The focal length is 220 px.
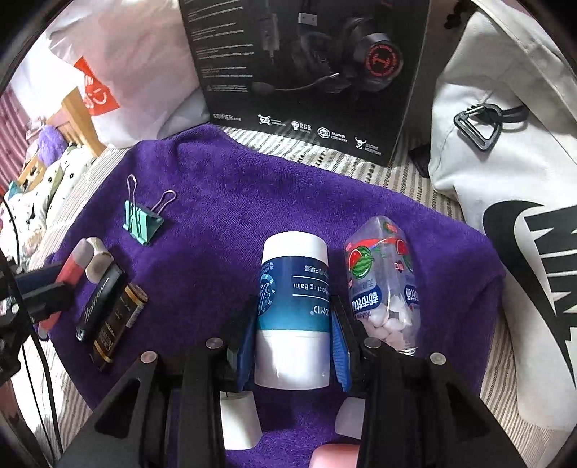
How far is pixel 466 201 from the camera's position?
117mm

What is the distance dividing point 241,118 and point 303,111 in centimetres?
7.5

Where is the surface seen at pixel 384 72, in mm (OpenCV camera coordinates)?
(63, -119, 110)

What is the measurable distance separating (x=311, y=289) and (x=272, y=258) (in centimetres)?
2.4

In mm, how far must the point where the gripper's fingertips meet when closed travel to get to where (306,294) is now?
38

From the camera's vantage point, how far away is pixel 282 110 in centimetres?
17.7

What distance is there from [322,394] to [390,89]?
0.660 ft

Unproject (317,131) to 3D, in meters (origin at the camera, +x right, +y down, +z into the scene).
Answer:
(0.022, -0.104, 0.184)

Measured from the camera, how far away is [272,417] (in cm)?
9.6

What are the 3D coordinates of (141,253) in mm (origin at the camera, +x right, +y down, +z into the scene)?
(-121, 7, 148)

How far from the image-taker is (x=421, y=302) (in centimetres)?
11.6

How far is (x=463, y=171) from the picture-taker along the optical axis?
11.6cm

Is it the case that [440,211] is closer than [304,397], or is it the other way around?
[304,397]

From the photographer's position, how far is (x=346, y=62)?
0.378 feet

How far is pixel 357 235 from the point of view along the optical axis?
4.53 inches

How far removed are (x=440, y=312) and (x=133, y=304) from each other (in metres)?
0.198

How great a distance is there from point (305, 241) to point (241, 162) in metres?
0.079

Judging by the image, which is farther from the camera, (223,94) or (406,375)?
(223,94)

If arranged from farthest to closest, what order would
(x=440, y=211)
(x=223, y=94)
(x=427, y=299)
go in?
(x=223, y=94) → (x=440, y=211) → (x=427, y=299)

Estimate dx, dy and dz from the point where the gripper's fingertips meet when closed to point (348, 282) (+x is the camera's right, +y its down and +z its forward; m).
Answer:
(0.030, -0.016, -0.010)

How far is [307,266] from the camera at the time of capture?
10.2cm

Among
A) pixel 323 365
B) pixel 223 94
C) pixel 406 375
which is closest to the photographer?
pixel 406 375

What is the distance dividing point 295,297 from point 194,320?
0.075 meters

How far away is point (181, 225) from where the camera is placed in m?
0.157

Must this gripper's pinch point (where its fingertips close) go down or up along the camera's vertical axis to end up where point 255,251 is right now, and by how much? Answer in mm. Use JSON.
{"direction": "up", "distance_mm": 32}

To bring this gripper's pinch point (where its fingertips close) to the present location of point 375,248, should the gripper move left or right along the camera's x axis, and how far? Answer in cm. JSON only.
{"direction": "right", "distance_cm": 3.8}

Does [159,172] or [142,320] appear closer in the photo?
[142,320]
